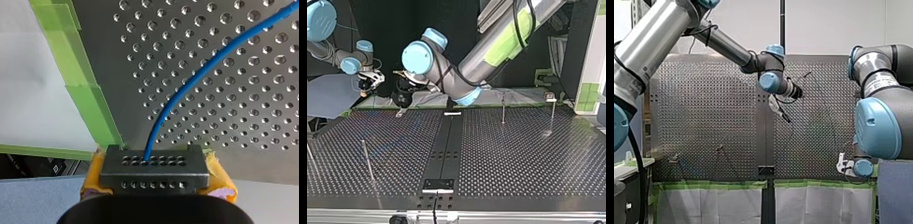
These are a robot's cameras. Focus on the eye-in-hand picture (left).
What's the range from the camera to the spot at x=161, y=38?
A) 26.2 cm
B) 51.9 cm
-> A
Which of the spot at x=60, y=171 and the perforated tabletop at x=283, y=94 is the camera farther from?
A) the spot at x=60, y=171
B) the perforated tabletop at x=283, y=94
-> A
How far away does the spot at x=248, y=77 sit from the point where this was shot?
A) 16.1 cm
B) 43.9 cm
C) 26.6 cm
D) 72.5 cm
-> C
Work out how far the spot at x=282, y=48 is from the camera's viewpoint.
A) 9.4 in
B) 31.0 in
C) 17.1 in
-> A
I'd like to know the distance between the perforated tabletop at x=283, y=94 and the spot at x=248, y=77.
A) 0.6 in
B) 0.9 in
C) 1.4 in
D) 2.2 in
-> C
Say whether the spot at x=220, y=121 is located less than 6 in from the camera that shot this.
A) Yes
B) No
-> B
